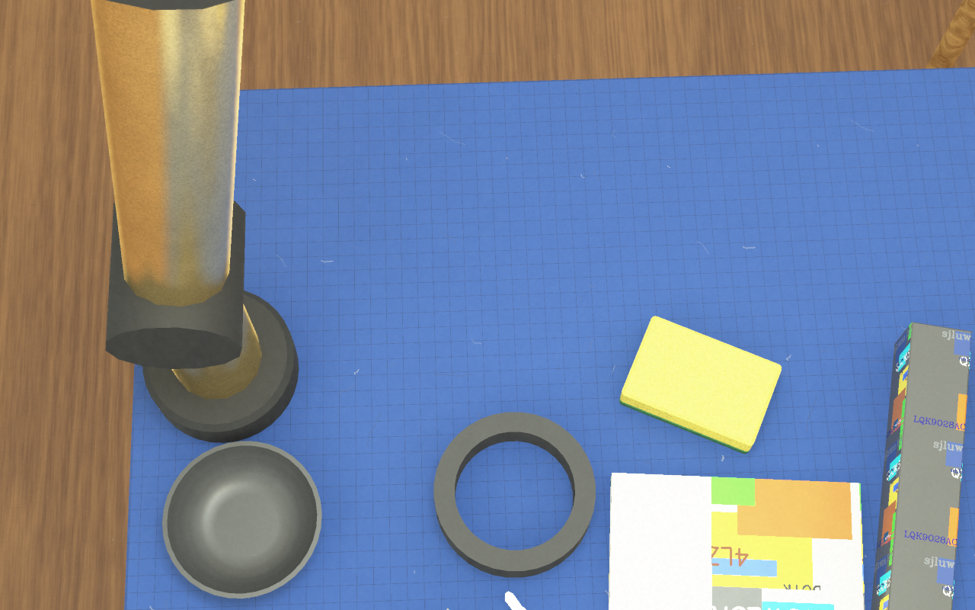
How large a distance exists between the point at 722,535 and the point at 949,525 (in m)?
0.14

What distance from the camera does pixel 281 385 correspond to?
100.1cm

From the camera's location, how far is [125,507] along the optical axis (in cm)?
192.5

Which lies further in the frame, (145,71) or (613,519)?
(613,519)

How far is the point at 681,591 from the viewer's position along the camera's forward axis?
0.98m

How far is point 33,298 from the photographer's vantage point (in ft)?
6.61

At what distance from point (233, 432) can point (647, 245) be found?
30.5 cm

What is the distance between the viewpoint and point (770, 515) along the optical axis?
3.272 ft

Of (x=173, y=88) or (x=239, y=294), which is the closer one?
(x=173, y=88)

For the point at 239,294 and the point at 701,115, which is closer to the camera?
the point at 239,294

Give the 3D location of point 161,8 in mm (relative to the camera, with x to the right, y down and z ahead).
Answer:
(-108, -98, 520)

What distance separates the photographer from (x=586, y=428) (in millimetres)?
1026

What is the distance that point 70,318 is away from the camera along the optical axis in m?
2.01

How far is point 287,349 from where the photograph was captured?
3.307ft

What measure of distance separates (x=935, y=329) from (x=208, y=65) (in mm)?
575

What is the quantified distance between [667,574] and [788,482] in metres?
0.10

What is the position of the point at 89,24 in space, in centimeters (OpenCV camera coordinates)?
(-54.4, -38.4, 214.8)

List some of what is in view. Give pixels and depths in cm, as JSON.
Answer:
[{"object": "sponge", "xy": [700, 384], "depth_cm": 101.1}]
